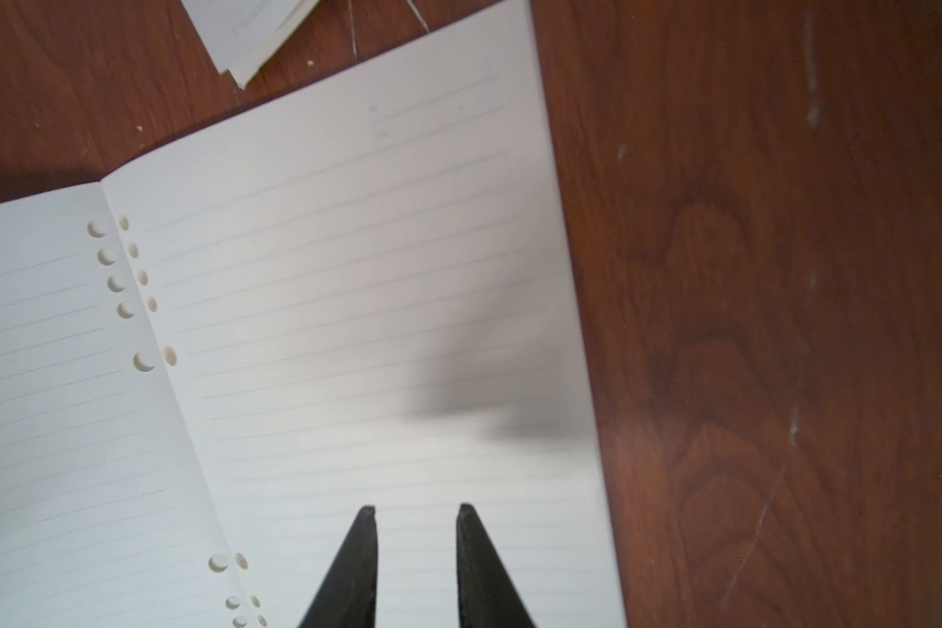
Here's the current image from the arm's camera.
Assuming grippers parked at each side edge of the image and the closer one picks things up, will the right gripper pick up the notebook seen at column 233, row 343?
no
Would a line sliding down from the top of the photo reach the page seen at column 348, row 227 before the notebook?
yes
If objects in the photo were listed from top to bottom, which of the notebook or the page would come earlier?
the page
